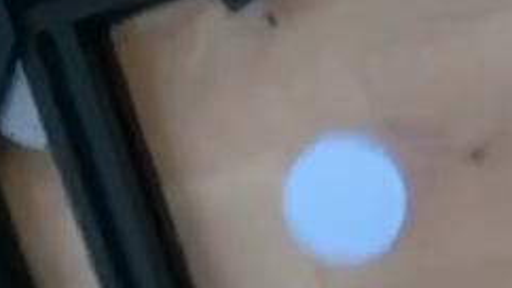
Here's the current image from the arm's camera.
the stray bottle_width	0.026 m
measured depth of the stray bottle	0.140 m
